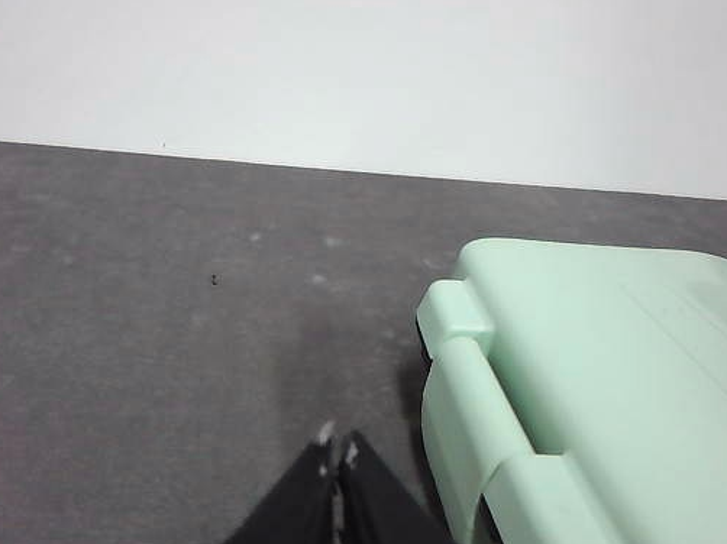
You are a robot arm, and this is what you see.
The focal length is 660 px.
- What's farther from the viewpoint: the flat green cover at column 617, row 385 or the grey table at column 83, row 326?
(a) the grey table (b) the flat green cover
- (a)
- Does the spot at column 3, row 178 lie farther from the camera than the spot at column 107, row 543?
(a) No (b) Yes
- (b)
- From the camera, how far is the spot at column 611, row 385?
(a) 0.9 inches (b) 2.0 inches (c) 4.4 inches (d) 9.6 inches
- (d)
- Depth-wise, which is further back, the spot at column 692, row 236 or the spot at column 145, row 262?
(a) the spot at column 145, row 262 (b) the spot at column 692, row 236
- (b)
